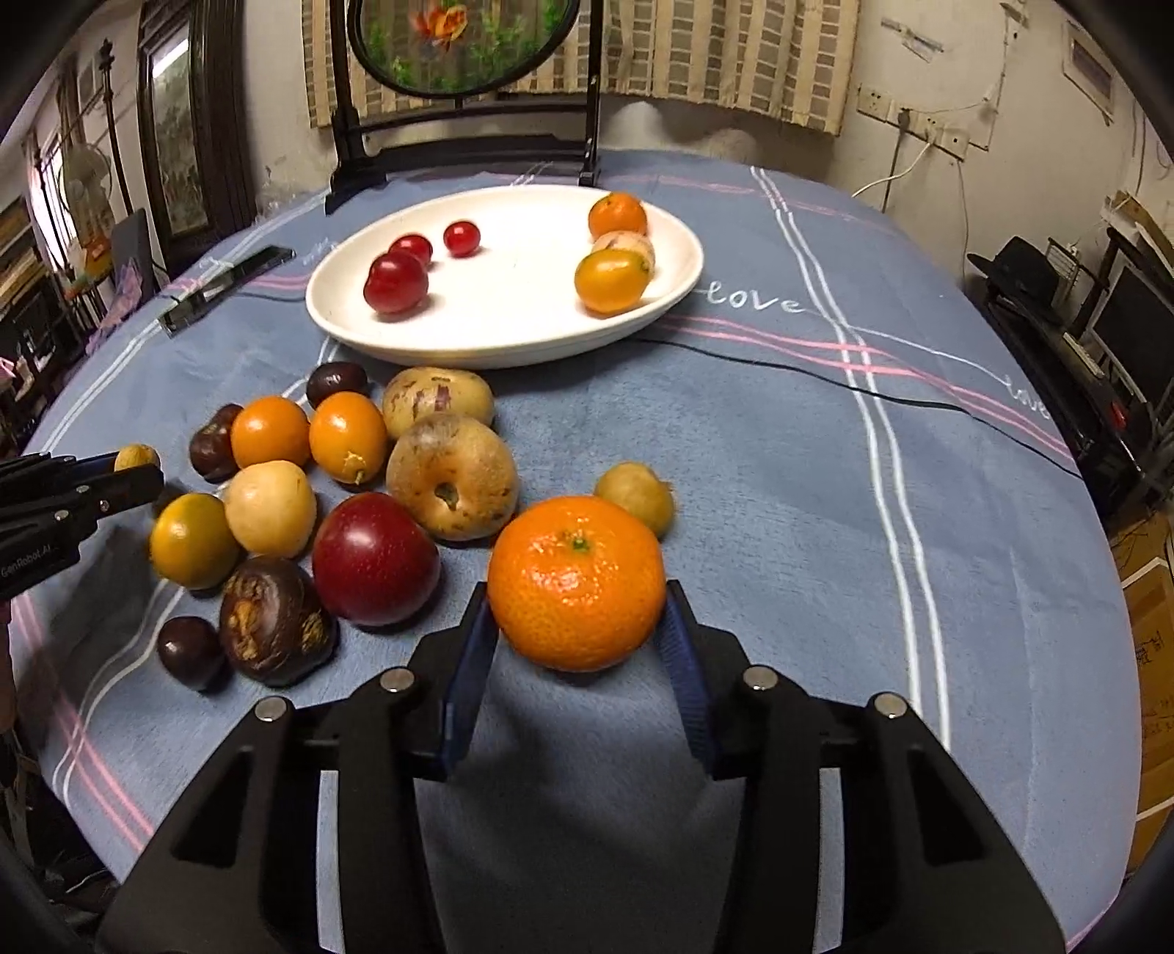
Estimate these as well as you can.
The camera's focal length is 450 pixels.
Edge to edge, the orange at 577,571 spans 42 mm.
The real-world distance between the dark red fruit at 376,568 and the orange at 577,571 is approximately 60 mm.
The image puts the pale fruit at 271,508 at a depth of 132 mm.
